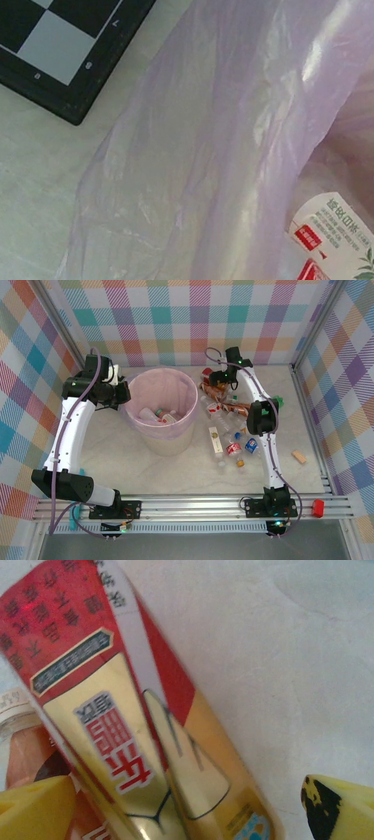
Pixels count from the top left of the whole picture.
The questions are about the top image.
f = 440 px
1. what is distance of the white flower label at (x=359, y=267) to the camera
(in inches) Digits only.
11.3
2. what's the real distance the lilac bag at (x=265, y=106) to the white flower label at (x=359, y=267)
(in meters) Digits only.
0.249
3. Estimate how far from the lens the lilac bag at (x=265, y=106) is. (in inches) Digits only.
3.2
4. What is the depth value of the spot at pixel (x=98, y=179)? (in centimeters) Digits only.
34.9
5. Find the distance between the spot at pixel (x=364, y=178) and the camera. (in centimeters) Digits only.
33.2
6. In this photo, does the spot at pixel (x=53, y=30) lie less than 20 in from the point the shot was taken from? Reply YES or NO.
YES
